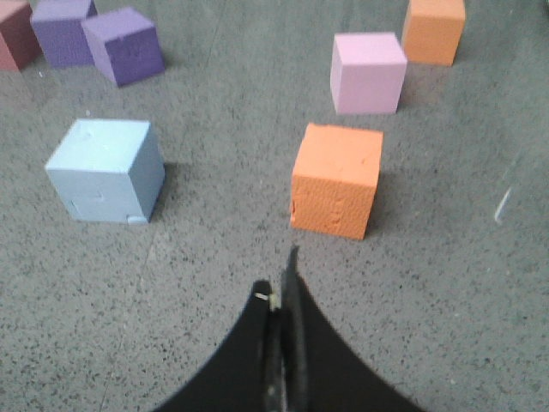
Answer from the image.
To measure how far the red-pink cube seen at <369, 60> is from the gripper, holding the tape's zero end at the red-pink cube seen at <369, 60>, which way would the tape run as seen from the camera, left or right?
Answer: Left.
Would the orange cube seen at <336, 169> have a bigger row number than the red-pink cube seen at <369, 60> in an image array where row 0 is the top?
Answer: Yes.
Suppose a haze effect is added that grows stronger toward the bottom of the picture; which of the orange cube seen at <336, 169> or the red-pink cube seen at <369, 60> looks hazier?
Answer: The orange cube.
